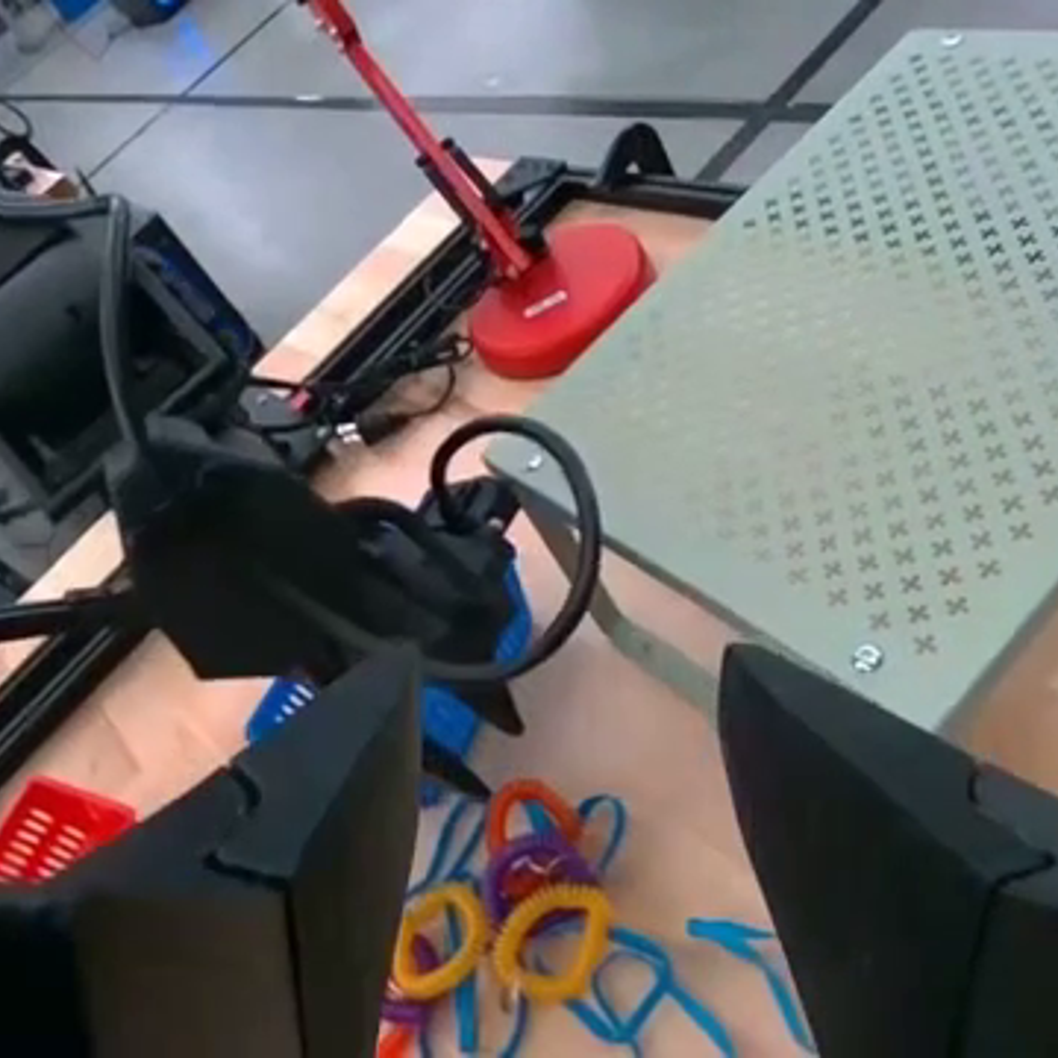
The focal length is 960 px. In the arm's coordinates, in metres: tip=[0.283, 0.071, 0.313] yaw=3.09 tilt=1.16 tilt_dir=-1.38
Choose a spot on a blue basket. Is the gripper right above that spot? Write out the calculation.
Blue basket: at (454, 724)
Spot straight below the gripper: (894, 1052)
Offset right in the image: about -0.194 m
Offset up in the image: about 0.201 m
Image right, in the arm's axes = (cos(yaw), sin(yaw)) = (cos(3.09), sin(3.09)) = (-0.999, 0.052)
Image up, in the arm's axes = (-sin(yaw), cos(yaw)) = (-0.052, -0.999)
Move = offset right * image right + offset up * image up = -0.194 * (-0.999, 0.052) + 0.201 * (-0.052, -0.999) = (0.183, -0.211) m
Target = tip + move = (0.283, 0.071) + (0.183, -0.211) = (0.466, -0.140) m
Distance to move = sqrt(0.183^2 + (-0.211)^2) = 0.279 m
Lined up (within 0.02 m)? 0.279 >= 0.02, so no
